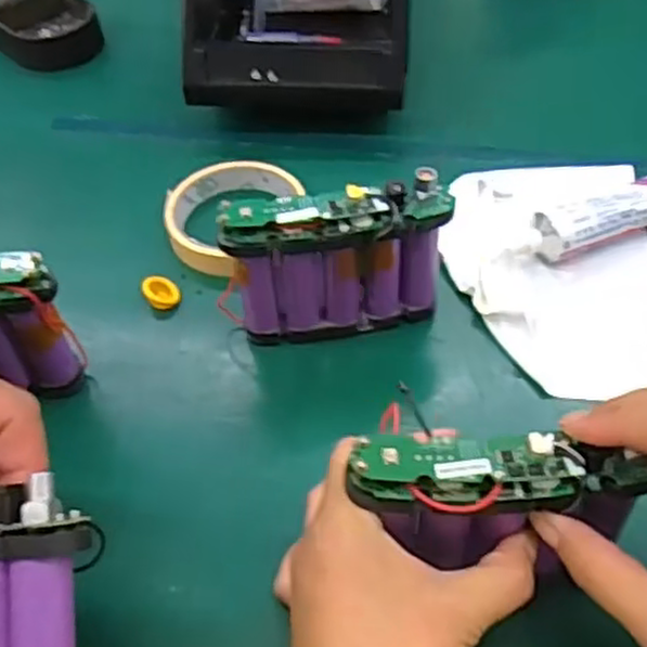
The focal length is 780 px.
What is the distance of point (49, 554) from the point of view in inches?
10.92

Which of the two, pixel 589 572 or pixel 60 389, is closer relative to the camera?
pixel 589 572

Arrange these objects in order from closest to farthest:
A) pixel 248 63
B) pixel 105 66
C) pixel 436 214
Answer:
pixel 436 214, pixel 248 63, pixel 105 66

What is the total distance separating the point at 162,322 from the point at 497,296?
193 millimetres

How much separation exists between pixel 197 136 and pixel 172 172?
45mm

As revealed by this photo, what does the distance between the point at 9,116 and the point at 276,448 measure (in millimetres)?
369

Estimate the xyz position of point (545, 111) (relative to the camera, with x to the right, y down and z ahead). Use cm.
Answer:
(18.2, -17.4, 63.3)

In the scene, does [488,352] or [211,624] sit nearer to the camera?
[211,624]

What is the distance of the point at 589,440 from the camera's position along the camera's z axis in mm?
277

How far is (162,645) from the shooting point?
34.5 centimetres

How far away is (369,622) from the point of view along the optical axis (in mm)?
276

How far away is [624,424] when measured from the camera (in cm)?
26.7

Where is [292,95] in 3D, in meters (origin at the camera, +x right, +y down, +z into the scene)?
(-0.022, -0.159, 0.541)

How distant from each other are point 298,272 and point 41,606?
0.652ft

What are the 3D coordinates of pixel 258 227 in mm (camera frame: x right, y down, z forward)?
(-32, -47, 378)

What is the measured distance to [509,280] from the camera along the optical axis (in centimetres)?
43.5

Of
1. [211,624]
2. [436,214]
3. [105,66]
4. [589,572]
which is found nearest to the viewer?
[589,572]

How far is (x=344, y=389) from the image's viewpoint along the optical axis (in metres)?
0.442

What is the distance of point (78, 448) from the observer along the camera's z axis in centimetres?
41.2

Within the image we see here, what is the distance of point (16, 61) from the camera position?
25.35 inches

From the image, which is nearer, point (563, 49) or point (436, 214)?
point (436, 214)

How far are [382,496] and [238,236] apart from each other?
6.05 inches

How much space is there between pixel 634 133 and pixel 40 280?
456 mm
